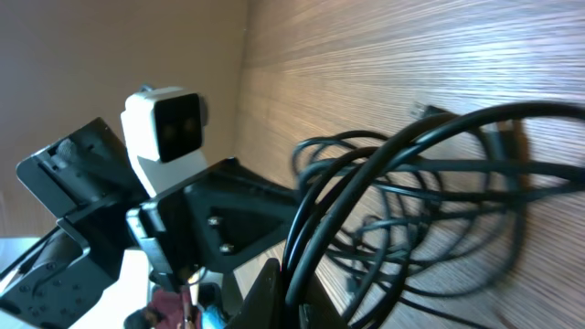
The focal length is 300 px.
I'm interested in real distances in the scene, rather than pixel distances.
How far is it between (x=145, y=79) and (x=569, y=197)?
795 millimetres

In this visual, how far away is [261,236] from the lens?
186 millimetres

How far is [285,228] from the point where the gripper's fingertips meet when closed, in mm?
84

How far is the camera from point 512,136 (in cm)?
17.7

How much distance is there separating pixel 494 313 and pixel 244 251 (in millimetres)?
161

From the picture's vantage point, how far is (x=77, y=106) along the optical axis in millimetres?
697

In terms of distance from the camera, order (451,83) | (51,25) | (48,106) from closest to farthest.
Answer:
(451,83)
(51,25)
(48,106)

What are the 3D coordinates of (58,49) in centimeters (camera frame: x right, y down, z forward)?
(-51.3, -25.3, 65.3)

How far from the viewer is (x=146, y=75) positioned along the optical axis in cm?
72.5

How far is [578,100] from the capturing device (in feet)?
0.492

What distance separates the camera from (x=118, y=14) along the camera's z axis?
0.669m

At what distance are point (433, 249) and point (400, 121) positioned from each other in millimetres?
110

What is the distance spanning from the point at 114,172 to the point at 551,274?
0.295 m

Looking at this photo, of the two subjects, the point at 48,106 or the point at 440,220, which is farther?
the point at 48,106

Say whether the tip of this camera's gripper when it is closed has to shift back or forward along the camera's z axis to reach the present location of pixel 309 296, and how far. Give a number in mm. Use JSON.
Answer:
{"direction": "back", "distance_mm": 27}

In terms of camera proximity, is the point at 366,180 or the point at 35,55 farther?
the point at 35,55

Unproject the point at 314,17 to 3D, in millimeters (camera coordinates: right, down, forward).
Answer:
(35, -205, 416)

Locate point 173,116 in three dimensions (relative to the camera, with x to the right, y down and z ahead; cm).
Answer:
(-7.4, -3.0, 18.8)

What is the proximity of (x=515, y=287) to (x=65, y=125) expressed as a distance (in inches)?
34.22

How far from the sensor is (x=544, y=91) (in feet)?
0.536

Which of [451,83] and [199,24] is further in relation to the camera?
[199,24]

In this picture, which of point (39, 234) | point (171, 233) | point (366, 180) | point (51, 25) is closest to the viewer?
point (366, 180)

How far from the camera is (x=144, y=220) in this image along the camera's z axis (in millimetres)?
181

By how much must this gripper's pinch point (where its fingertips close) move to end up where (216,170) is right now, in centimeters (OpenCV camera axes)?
(-5.2, -3.0, 11.5)

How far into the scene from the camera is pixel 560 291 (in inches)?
6.04

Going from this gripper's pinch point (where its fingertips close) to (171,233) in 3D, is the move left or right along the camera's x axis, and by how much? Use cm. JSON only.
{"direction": "left", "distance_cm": 7.4}

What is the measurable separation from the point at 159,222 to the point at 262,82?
48.2 centimetres
